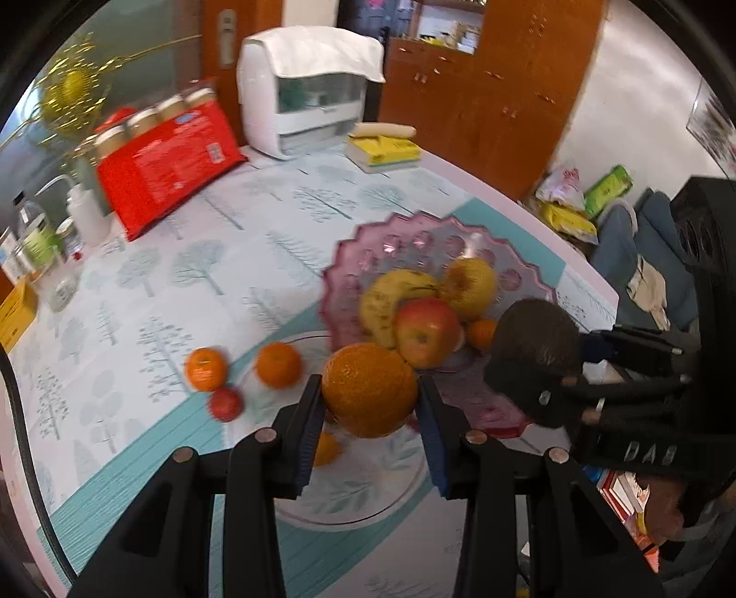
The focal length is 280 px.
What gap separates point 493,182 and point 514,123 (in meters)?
0.478

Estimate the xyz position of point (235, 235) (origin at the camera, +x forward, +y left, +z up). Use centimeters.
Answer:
(38.0, 19.5, 11.3)

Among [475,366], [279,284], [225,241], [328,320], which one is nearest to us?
[328,320]

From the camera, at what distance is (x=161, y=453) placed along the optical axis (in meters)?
0.202

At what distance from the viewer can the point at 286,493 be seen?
62 millimetres

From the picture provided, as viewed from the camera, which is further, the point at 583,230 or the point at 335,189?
the point at 583,230

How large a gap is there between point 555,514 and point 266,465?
7.6 centimetres

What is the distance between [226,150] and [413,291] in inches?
18.17

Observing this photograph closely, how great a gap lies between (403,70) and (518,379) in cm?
231.8

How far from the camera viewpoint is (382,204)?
1.506ft

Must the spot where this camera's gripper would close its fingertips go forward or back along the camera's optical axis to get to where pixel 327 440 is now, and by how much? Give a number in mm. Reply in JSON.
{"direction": "forward", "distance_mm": 90}

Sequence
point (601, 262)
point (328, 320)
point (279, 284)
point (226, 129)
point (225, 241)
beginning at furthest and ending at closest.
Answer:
point (601, 262) > point (226, 129) > point (225, 241) > point (279, 284) > point (328, 320)

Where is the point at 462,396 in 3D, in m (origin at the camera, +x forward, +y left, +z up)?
(0.256, -0.093, -0.083)

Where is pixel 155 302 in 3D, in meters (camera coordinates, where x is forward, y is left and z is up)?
(0.299, 0.280, 0.012)

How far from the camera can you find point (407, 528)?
7.84 inches

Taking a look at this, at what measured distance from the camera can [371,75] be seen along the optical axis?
0.458 meters

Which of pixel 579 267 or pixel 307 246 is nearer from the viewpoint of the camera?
pixel 307 246

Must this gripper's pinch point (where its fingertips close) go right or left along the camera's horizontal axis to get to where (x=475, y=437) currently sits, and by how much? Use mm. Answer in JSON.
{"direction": "right", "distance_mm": 32}

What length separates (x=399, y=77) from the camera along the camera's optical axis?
158.2cm

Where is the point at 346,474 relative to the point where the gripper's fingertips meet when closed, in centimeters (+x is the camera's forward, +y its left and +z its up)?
(9.5, 1.8, -11.3)

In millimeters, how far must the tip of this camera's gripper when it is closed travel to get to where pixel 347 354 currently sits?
32

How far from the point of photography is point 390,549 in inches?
7.33

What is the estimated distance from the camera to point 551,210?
4.210ft

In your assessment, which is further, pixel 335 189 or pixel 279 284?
pixel 335 189

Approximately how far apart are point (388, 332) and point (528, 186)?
71.77 inches

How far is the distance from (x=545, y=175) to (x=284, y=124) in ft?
5.640

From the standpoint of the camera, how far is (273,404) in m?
0.256
